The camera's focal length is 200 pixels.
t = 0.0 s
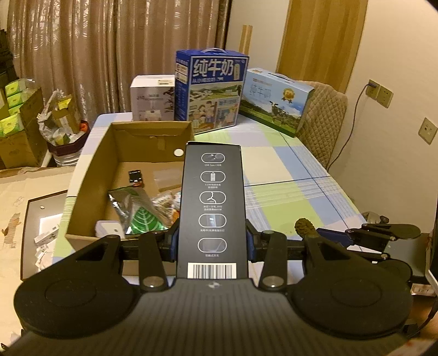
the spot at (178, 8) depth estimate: 112cm
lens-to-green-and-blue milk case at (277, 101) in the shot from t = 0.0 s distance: 74cm
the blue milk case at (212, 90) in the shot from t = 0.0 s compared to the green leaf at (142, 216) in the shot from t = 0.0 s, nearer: the green leaf
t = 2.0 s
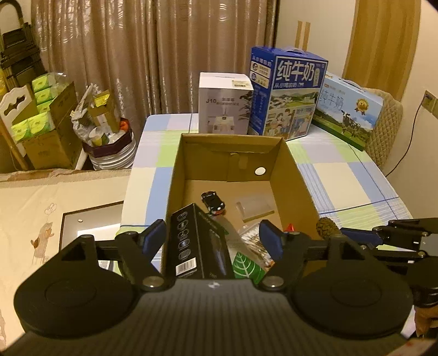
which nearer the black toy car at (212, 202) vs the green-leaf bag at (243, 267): the green-leaf bag
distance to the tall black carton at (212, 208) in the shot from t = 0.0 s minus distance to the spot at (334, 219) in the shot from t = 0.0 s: -35cm
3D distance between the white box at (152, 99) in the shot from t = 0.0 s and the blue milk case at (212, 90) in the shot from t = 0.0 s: 19cm
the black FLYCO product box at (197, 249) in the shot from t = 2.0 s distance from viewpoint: 22cm
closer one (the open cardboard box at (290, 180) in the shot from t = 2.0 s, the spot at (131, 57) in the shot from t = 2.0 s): the open cardboard box at (290, 180) in the shot from t = 2.0 s
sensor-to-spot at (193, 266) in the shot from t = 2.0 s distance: 20cm
